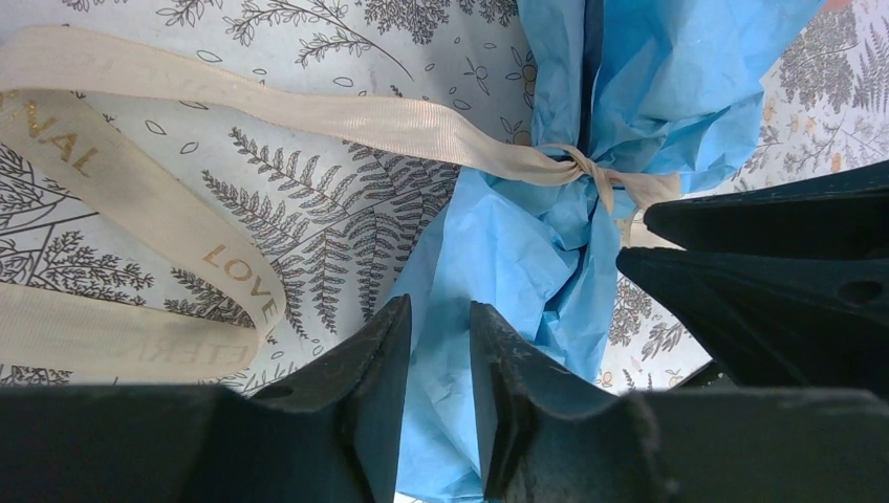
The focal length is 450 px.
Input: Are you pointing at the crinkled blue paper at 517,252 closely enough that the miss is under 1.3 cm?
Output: No
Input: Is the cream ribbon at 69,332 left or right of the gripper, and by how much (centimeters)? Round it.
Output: Estimate: 13 cm to the left.
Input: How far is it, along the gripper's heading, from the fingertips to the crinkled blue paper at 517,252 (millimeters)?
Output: Approx. 28 mm.
